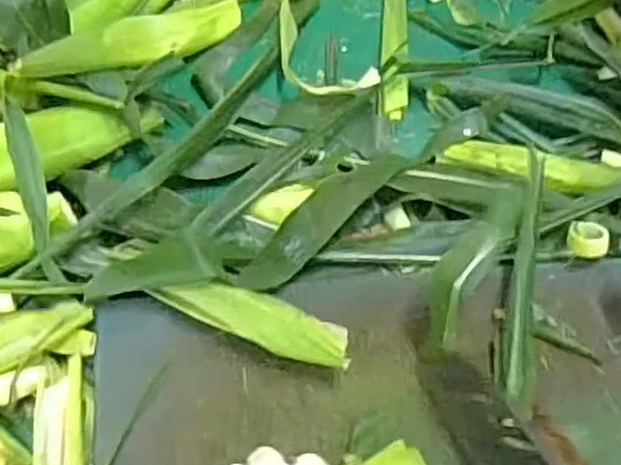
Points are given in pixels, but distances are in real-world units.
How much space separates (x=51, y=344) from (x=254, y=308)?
150mm

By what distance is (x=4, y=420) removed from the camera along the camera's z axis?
51.3 cm

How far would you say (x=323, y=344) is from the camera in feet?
1.542

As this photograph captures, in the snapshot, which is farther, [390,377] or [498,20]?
[498,20]

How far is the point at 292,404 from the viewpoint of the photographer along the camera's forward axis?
50.0 centimetres

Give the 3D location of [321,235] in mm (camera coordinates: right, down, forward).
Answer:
(7, 1, 515)

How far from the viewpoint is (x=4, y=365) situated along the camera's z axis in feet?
1.663

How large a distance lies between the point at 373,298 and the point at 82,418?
211 millimetres

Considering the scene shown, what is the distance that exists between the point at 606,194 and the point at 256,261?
24.9cm

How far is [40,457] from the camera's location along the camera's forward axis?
19.21 inches

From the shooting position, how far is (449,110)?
1.952 ft

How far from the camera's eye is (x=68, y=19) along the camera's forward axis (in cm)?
55.8

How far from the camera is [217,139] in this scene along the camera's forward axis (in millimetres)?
571

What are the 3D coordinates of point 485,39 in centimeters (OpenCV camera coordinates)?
(14.4, -16.1, 61.2)

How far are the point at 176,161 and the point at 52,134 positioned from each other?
0.310ft

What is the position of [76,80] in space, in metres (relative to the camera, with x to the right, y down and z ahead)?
(-0.179, -0.117, 0.559)

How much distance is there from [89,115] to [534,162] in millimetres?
324

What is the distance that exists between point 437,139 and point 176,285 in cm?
23.8

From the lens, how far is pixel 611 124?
57.4 centimetres
